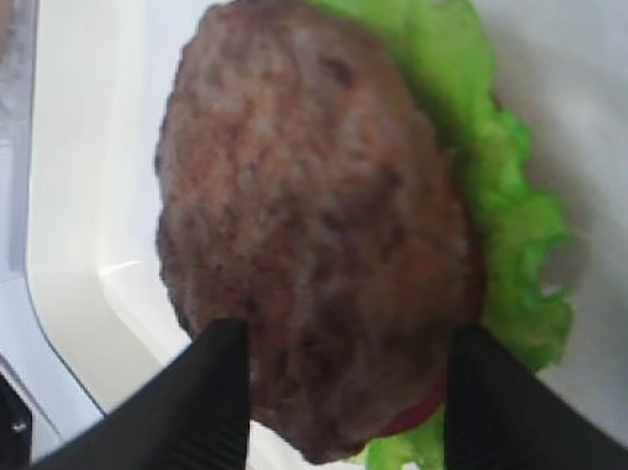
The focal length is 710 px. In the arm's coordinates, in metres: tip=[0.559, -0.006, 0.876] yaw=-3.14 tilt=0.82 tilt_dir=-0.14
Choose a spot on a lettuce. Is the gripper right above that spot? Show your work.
Lettuce: at (435, 38)
Spot straight below the gripper: (373, 350)
Offset right in the picture ≈ -0.005 m, ignoring height (the point only appears right of the landing spot because of the viewpoint)
Offset up in the picture ≈ 0.053 m
Picture right, in the arm's axes = (cos(yaw), sin(yaw)) = (cos(-3.14), sin(-3.14)) = (-1.000, -0.002)
Picture up, in the arm's axes = (-sin(yaw), cos(yaw)) = (0.002, -1.000)
Move = offset right × picture right + offset up × picture up = -0.005 × (-1.000, -0.002) + 0.053 × (0.002, -1.000) = (0.005, -0.053) m
Goal = tip + move = (0.559, -0.006) + (0.005, -0.053) = (0.564, -0.059) m
Distance to move = √(0.005² + (-0.053)²) = 0.053 m
Lined up (within 0.02 m)? 0.053 ≥ 0.02, so no
